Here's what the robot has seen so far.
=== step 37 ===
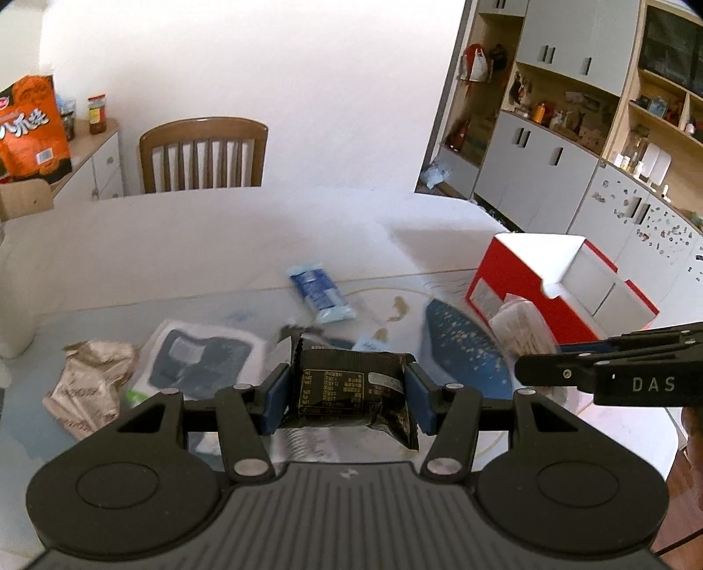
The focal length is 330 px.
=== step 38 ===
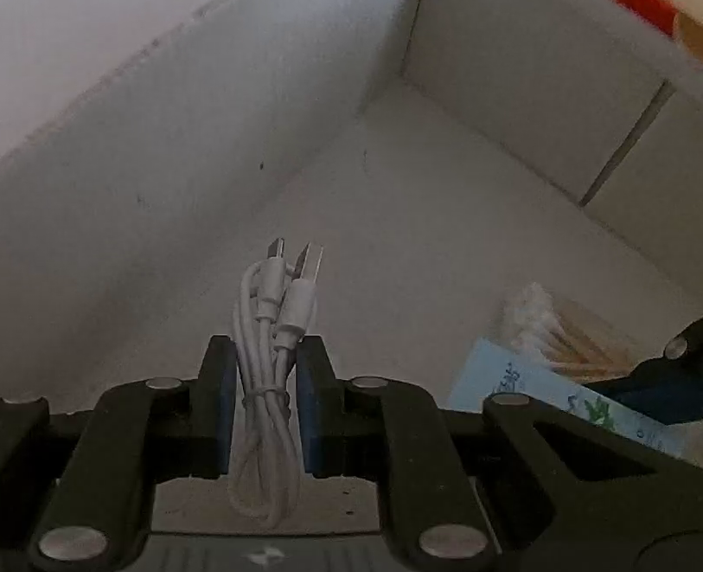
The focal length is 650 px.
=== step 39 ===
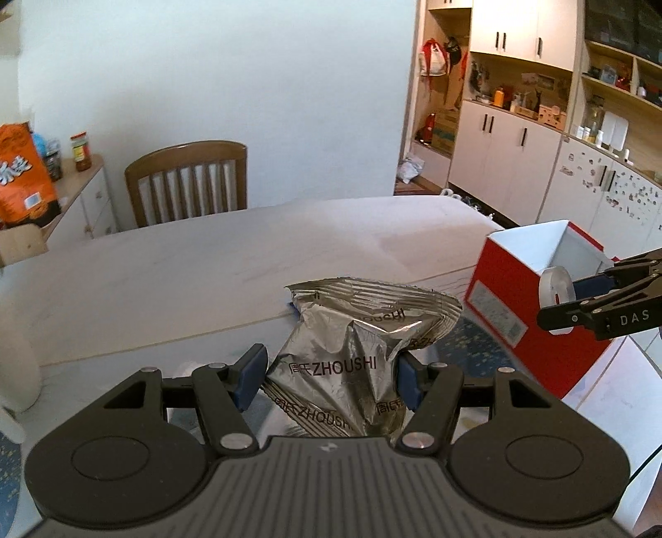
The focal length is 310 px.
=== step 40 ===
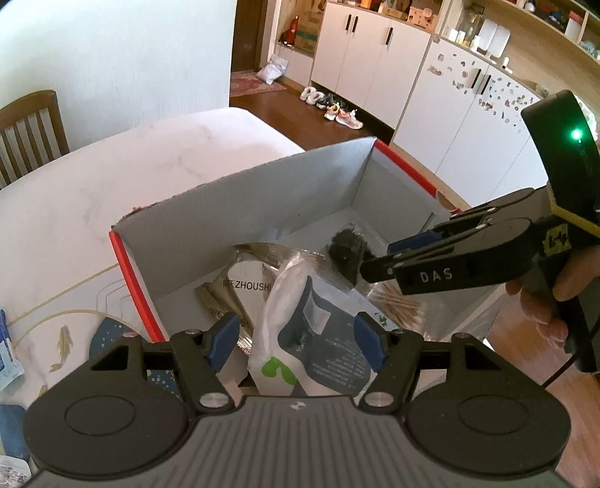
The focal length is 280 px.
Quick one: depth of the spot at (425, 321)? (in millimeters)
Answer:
It's 261 mm away.
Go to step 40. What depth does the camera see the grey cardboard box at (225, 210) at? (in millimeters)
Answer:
222 mm, roughly.
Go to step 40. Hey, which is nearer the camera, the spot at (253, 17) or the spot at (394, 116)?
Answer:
Looks like the spot at (394, 116).
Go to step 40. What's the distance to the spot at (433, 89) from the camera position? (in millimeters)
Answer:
Maybe 1385 mm.
